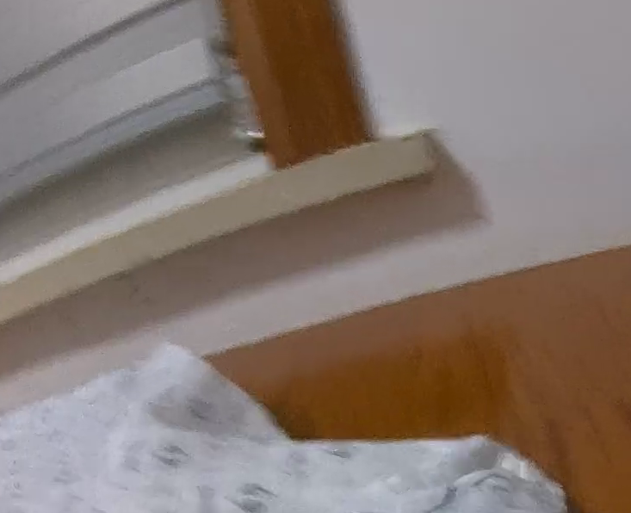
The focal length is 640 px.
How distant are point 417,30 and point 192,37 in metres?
0.183

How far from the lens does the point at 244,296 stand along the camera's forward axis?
52.2 centimetres

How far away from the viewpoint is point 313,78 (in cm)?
43.8

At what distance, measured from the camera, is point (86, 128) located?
21.30 inches

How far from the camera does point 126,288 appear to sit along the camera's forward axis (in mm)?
526

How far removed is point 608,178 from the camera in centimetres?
42.7

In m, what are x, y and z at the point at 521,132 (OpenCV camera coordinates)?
(0.142, -0.093, 0.442)

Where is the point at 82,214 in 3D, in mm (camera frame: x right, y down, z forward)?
(-213, -45, 561)

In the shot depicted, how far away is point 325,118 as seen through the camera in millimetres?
447

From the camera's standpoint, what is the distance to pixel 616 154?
421 millimetres

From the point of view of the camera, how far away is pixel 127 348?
21.03 inches

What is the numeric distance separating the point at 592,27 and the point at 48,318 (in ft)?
1.591

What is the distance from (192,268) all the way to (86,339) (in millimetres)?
113

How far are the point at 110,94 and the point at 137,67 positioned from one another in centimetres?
3.3

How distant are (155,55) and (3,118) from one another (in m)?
0.163

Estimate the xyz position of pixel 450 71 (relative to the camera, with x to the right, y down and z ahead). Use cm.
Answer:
(9.1, -13.5, 44.7)

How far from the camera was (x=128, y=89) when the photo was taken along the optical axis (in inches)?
20.72

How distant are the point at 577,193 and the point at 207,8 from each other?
0.325m
